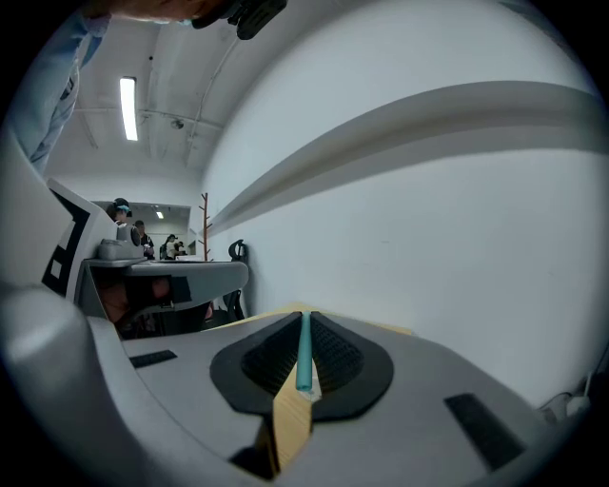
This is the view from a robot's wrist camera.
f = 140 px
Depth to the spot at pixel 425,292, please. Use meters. 0.391
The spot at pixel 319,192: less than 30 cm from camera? nope
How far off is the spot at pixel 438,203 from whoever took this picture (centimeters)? 36.3
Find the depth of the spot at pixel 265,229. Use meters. 1.042
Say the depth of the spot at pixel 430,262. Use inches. 15.2
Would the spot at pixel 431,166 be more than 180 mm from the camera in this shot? yep
